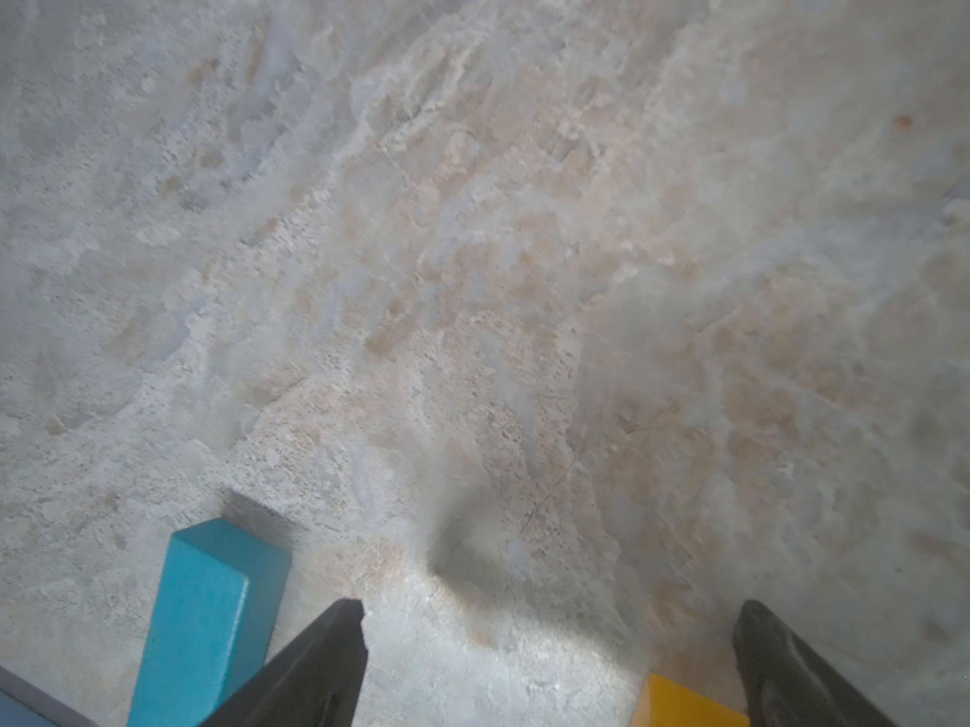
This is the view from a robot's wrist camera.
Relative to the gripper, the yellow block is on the right.
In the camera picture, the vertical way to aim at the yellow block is down.
